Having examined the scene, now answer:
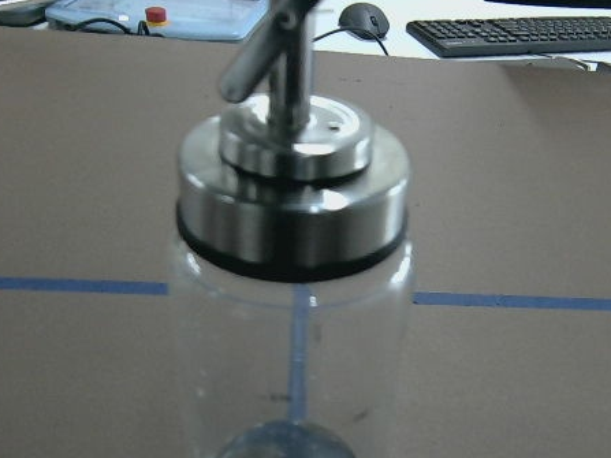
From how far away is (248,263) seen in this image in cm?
13.5

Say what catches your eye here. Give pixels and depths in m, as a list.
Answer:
- silver cap (291, 200): 0.129 m
- keyboard (531, 34): 1.067 m

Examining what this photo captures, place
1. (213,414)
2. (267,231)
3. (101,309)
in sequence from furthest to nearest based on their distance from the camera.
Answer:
(101,309) > (213,414) > (267,231)

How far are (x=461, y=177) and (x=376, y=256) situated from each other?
35.6cm

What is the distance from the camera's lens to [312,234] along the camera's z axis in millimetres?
130

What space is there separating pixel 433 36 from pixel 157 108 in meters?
0.63

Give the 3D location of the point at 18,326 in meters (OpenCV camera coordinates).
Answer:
(-0.143, 0.049, 0.325)

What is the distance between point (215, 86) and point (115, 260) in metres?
0.26

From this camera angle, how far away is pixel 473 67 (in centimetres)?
67.5

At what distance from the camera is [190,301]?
14.7 centimetres

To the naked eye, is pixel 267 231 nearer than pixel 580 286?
Yes

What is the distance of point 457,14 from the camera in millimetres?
1187

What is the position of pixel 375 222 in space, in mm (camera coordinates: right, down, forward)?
(15, -1, 135)

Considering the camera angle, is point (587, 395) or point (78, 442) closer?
point (78, 442)

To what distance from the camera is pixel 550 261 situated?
1.291 feet

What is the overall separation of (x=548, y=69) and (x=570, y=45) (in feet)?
1.43

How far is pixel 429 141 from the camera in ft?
1.72

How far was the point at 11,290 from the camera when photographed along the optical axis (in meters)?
0.35
